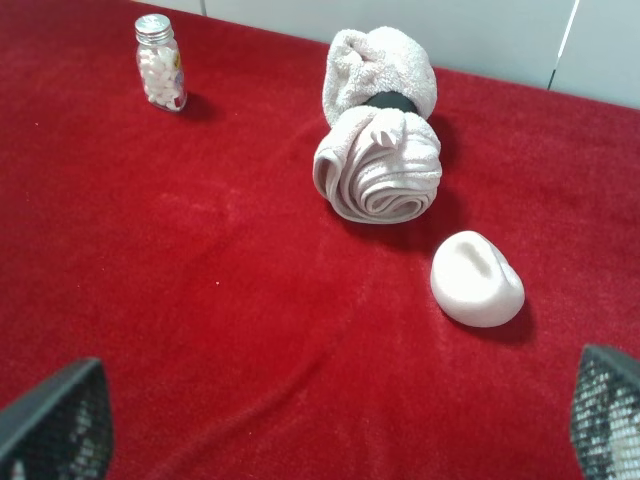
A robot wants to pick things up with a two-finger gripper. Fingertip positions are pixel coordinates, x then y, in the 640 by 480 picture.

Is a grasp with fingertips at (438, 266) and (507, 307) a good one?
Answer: No

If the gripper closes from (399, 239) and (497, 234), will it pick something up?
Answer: No

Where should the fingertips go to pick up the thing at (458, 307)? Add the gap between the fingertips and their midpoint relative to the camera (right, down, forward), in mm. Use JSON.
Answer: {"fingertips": [[417, 264], [538, 291]], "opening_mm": 87, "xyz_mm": [113, 27, 447]}

